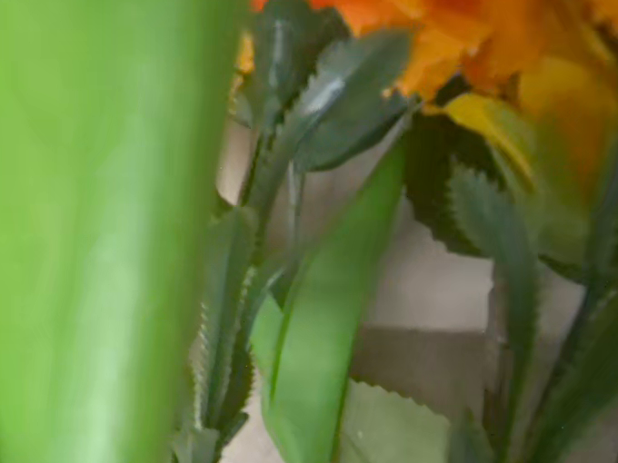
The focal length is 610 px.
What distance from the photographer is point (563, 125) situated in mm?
134

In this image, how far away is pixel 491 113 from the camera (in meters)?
0.145

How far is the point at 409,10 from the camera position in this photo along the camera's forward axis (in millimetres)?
117

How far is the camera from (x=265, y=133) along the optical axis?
140mm

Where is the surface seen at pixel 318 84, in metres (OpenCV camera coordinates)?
(0.000, -0.026, 0.131)

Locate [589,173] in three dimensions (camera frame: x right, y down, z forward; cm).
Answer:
(4.5, -0.8, 13.3)

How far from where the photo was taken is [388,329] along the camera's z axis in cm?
20.5

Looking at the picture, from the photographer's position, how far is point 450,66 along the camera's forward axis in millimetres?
134

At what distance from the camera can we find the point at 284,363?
0.598 feet

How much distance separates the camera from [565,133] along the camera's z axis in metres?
0.135

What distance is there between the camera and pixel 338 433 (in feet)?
0.613

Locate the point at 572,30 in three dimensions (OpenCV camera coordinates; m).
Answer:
(0.038, -0.029, 0.123)
